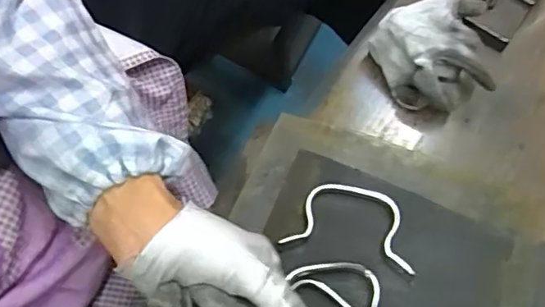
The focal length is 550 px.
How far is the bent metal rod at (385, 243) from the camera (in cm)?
40.7
